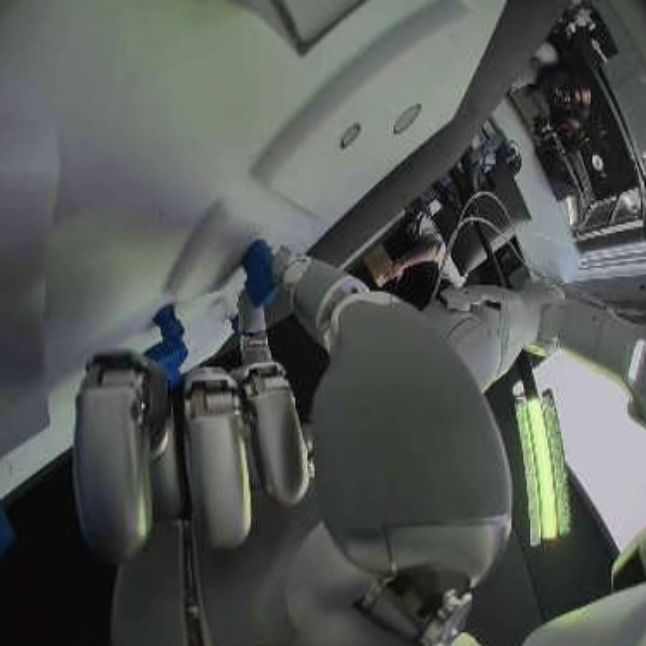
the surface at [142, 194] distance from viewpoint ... 5.4 centimetres
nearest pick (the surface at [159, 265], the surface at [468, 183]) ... the surface at [159, 265]
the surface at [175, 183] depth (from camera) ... 6.2 centimetres
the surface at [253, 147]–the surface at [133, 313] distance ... 8.4 centimetres
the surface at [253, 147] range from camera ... 7.5 centimetres
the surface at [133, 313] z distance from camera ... 9.1 centimetres
